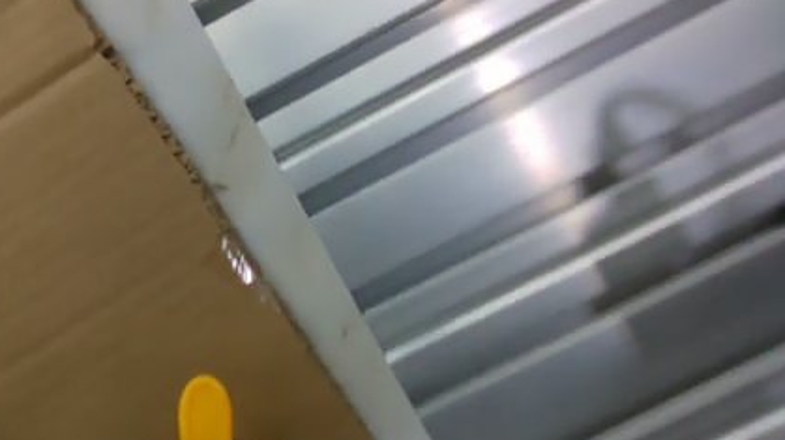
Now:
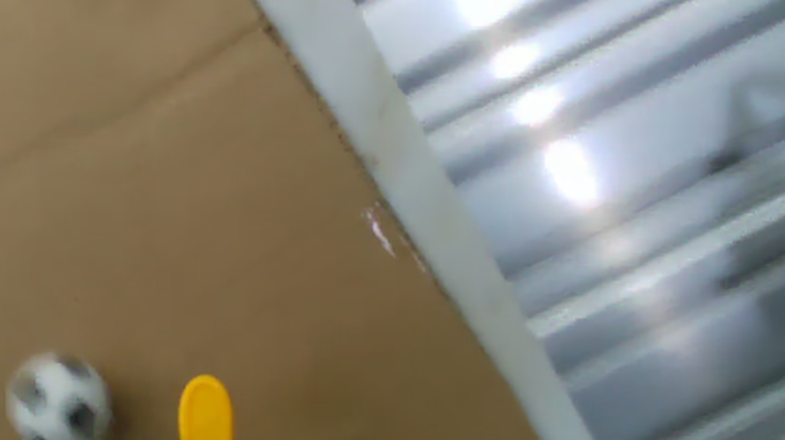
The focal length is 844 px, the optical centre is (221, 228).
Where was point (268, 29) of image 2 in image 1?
[108, 51]
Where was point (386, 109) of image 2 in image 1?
[237, 135]
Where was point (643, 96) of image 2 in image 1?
[508, 114]
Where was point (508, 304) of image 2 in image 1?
[362, 335]
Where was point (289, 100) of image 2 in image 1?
[135, 124]
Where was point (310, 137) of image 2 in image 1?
[158, 164]
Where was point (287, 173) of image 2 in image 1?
[135, 202]
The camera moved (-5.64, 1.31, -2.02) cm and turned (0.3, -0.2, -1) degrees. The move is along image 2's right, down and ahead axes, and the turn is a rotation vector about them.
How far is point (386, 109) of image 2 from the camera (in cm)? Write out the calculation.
Same point in image 1: (237, 135)
Lens distortion: small
Without the rotation = (237, 135) rotated by (-0.3, 0.2, 1) degrees = (242, 140)
Shift in x = 242 − 386 = -144 px
Pixels from centre = 242 − 221 = 21 px
Depth = (focal length × move right − pixels from centre × move ahead) ÷ shift = (844 × (-5.64) − 21 × (-2.02)) ÷ (-144) = (-4760.16 − (-42.42)) ÷ (-144) = -4717.74 ÷ (-144) = 32.8 cm
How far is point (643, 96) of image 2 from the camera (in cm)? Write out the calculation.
Same point in image 1: (508, 114)
Lens distortion: small
Without the rotation = (508, 114) rotated by (-0.3, 0.2, 1) degrees = (513, 123)
Shift in x = 513 − 643 = -130 px
Pixels from centre = 513 − 221 = 292 px
Depth = (focal length × move right − pixels from centre × move ahead) ÷ shift = (844 × (-5.64) − 292 × (-2.02)) ÷ (-130) = (-4760.16 − (-589.84)) ÷ (-130) = -4170.32 ÷ (-130) = 32.1 cm
